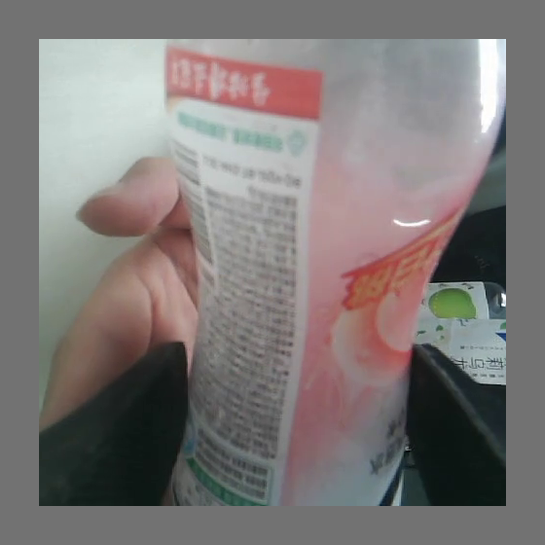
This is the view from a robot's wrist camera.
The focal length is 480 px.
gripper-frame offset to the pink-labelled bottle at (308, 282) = 0.1 centimeters to the right, 3.5 centimeters up, 2.0 centimeters back
